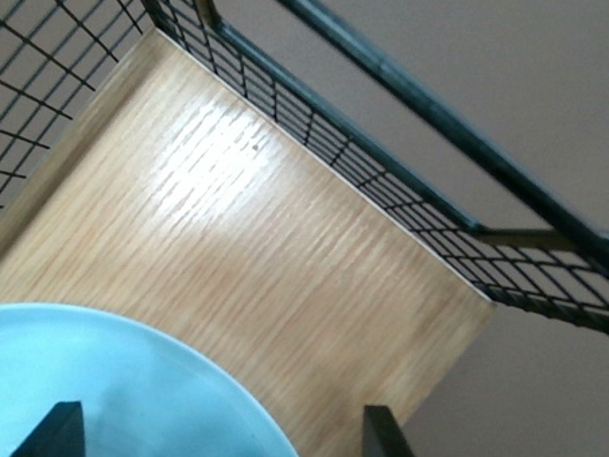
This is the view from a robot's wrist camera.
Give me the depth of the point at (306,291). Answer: Looks like 179 millimetres.
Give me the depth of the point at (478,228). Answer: Looks like 137 millimetres.
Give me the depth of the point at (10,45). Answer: Looks like 327 millimetres.
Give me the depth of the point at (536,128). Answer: Looks like 345 millimetres.
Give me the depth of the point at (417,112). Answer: Looks like 90 millimetres.
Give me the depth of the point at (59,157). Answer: Looks like 173 millimetres.
